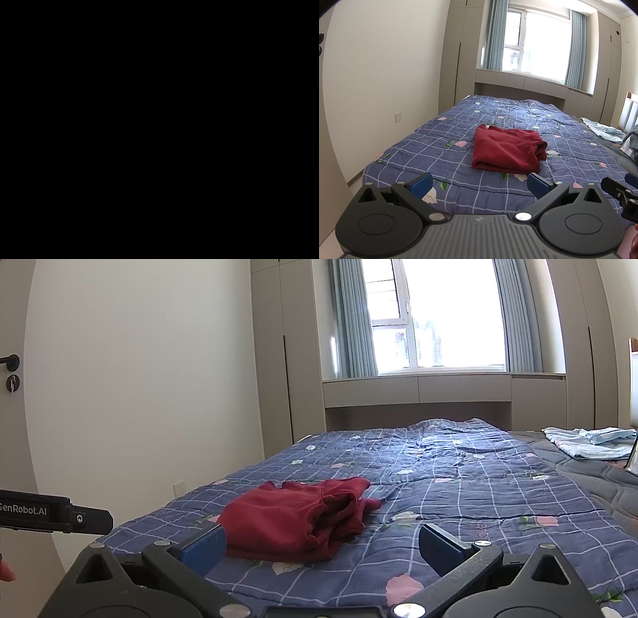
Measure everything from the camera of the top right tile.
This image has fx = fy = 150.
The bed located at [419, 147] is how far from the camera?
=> About 45.2 cm
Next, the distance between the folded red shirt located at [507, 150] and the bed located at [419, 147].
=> About 28.1 cm
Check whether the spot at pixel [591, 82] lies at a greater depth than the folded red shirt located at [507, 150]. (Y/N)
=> Y
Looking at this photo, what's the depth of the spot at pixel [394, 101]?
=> About 124.2 cm
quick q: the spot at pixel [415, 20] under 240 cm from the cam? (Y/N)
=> Y
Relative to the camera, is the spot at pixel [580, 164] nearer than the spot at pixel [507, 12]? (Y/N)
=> Y
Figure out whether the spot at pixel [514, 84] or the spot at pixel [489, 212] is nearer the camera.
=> The spot at pixel [489, 212]
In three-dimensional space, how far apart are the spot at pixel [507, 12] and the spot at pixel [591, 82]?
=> About 195.0 cm
